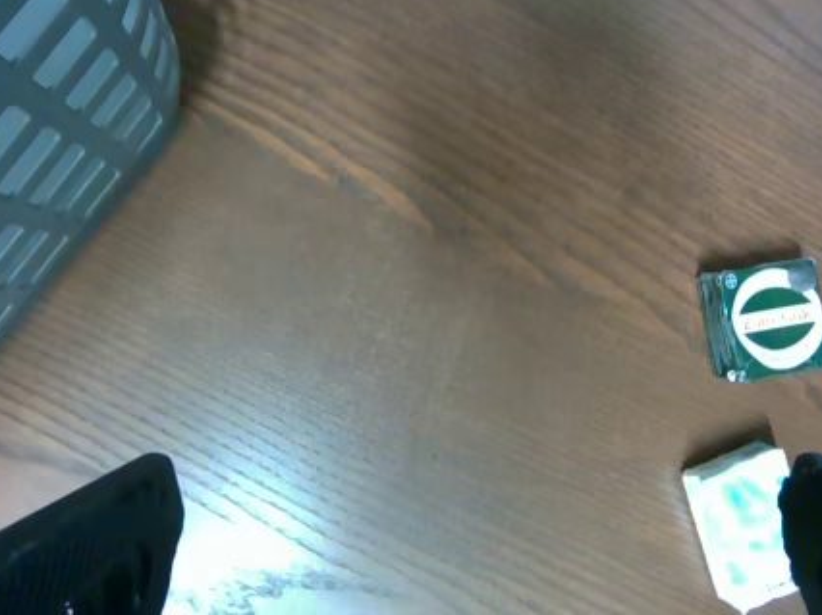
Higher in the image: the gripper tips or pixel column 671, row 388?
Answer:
Pixel column 671, row 388 is higher in the image.
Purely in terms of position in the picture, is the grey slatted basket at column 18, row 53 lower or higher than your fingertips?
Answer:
In the picture, the grey slatted basket at column 18, row 53 appears higher than the fingertips.
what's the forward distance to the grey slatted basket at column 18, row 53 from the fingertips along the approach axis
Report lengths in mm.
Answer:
Estimated 111mm.
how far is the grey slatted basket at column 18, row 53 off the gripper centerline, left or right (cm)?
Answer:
Probably 12.7cm to the left.
